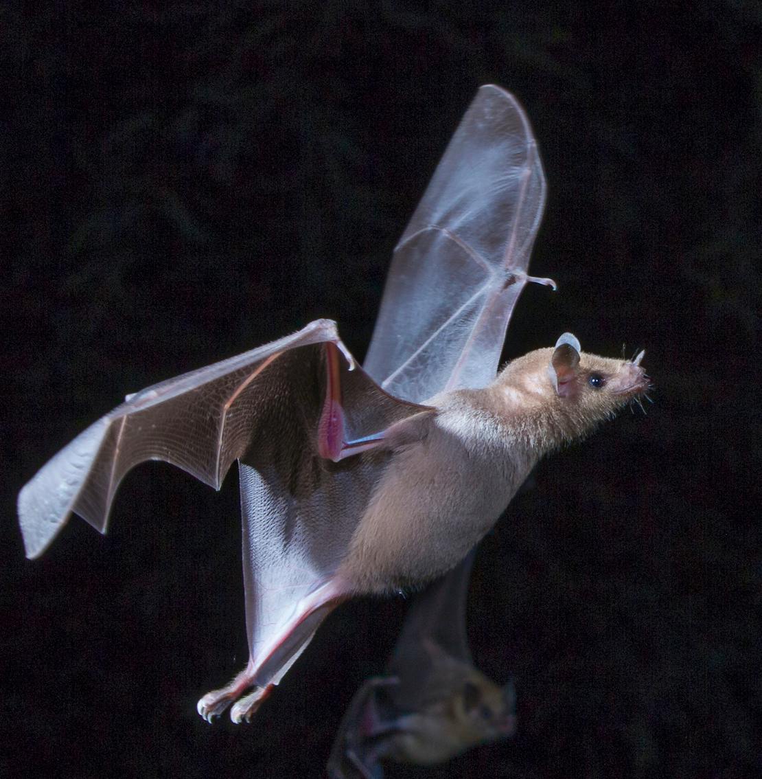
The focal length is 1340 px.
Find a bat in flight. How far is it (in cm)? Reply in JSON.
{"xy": [373, 422], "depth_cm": 28.3}
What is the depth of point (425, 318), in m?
0.335
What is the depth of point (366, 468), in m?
0.290
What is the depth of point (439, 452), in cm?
28.5
